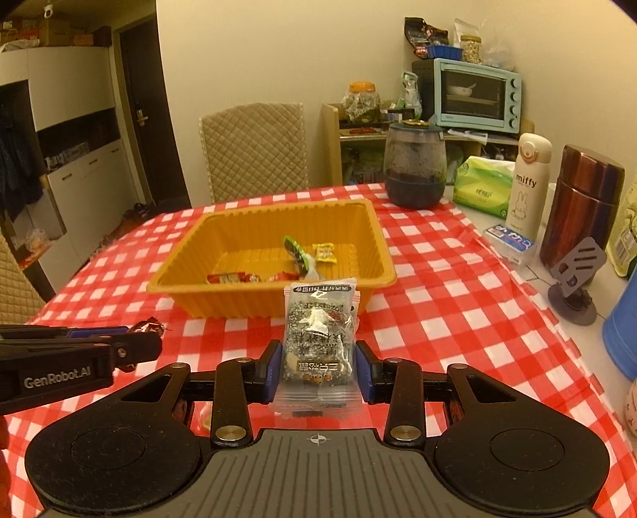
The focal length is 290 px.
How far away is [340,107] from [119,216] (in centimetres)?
239.9

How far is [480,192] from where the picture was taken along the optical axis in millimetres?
525

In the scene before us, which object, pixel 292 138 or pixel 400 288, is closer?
pixel 400 288

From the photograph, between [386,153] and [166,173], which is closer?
[386,153]

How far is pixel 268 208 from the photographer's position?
452mm

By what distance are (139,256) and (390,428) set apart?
1.884ft

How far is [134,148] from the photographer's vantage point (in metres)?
2.507

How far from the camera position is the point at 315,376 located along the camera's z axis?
12.8cm

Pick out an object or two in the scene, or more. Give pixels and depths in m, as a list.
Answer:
- grey-green packet [319,330]: 0.142 m

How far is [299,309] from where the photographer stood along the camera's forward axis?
0.504 ft

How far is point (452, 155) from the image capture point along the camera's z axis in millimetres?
1128

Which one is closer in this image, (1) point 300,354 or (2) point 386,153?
(1) point 300,354

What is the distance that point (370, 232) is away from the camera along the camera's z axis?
1.254 feet

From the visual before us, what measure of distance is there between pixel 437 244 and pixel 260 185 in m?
0.920

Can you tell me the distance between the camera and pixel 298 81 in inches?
45.15

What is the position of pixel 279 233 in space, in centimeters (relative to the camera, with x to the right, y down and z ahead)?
(-6.0, -6.5, 46.1)

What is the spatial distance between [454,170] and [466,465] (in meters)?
1.348

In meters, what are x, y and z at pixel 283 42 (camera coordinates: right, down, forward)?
(-0.157, -1.055, 1.038)
